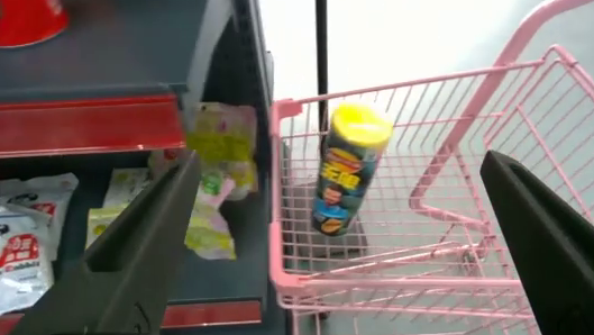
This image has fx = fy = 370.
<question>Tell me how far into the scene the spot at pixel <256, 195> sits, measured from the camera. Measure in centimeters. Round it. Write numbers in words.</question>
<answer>sixty-five centimetres</answer>
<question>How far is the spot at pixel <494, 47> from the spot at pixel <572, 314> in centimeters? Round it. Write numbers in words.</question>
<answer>two hundred ten centimetres</answer>
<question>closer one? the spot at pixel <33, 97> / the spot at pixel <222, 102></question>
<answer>the spot at pixel <33, 97></answer>
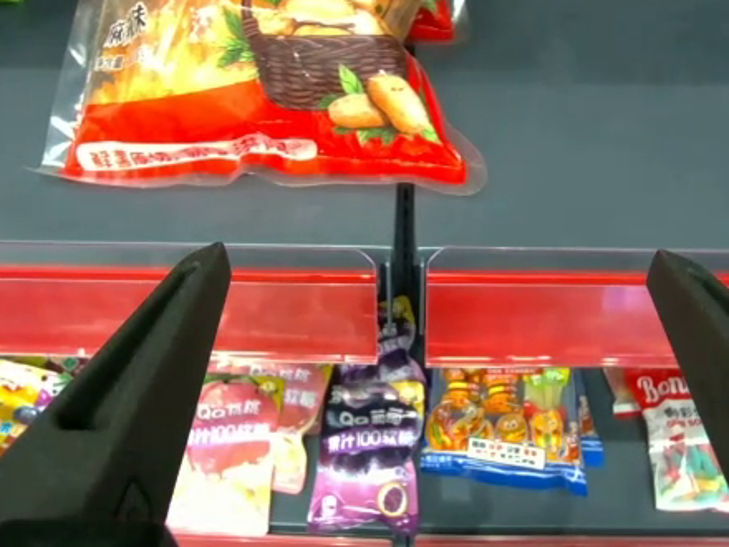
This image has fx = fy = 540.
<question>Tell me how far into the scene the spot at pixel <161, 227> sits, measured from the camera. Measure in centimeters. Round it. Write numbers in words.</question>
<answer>twenty-one centimetres</answer>
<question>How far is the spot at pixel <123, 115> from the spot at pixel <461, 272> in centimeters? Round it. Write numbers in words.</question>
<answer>fourteen centimetres</answer>
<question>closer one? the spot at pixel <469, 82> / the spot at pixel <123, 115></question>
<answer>the spot at pixel <123, 115></answer>
